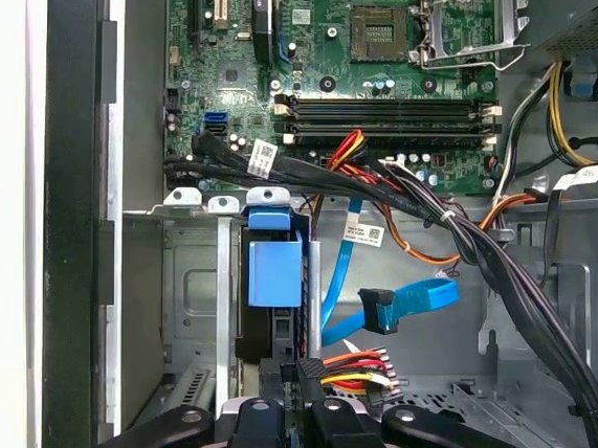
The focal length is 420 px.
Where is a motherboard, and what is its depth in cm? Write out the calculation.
Pixel: (293, 56)
Edges: (168, 78), (494, 78)
Apparent span = 494 - 168 = 326 px
True span ~ 24.2 cm
Distance = focal length * true span / apparent span = 420 * 24.2 / 326 = 31.2 cm
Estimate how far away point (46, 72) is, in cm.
15.2
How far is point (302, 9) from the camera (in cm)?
30.9
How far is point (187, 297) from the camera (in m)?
0.320
